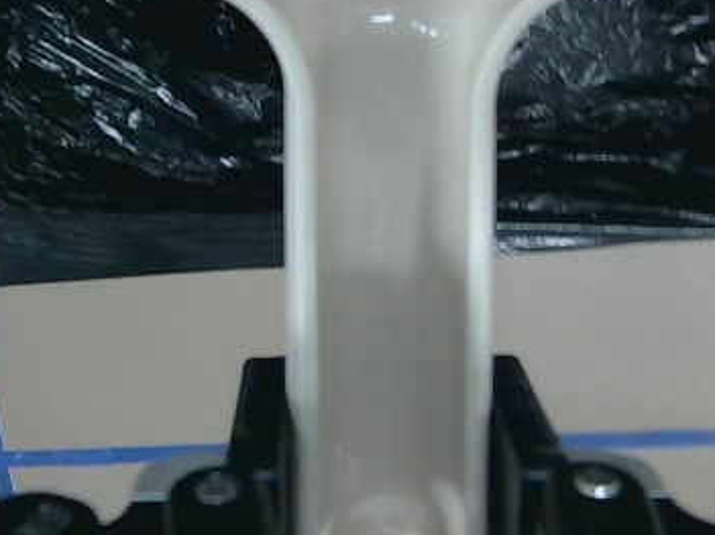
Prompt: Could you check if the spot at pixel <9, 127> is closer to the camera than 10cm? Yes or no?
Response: No

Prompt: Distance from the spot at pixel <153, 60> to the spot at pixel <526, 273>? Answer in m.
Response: Around 0.197m

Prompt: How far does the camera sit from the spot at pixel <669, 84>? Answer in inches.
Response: Around 13.2in

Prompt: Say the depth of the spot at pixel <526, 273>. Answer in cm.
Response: Around 42.7cm

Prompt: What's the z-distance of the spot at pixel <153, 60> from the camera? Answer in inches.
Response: Around 12.3in

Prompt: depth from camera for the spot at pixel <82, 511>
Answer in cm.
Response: Around 10.9cm

